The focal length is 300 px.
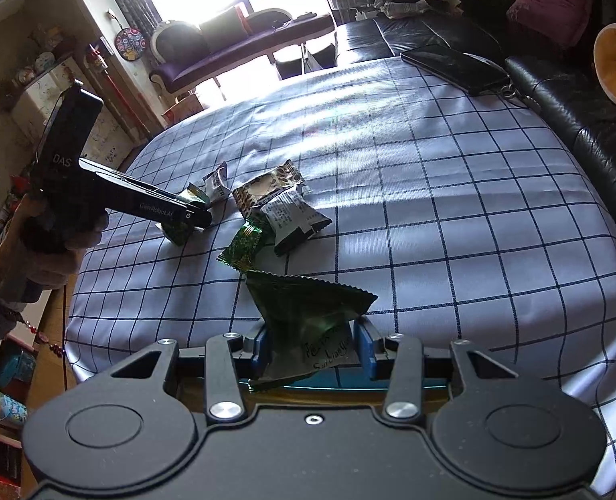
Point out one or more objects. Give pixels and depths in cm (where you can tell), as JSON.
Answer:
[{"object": "black leather sofa", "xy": [572, 123]}, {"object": "black phone", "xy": [452, 67], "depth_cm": 31.6}, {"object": "dark green packet", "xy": [308, 307], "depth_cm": 12.5}]

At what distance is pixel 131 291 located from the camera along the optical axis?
0.965 feet

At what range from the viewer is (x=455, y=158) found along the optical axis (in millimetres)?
247

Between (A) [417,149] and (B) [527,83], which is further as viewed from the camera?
(B) [527,83]

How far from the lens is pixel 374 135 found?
0.30 metres

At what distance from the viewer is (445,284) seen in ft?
0.62

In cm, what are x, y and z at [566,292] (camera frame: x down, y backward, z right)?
(3.0, -15.2, 18.2)

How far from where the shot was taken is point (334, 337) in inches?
5.04

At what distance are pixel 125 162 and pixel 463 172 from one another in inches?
115.00

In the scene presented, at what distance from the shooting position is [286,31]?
1990mm

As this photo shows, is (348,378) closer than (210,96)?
Yes

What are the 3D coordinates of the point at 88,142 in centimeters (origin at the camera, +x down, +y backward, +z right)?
(-93.8, -197.5, -192.7)

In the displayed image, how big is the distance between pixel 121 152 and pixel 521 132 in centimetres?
301.8

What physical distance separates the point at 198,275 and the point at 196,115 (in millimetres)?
363

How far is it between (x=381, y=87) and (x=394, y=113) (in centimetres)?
7.1

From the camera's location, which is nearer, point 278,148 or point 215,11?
point 278,148

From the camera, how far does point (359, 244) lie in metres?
0.23

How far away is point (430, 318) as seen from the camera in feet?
0.60
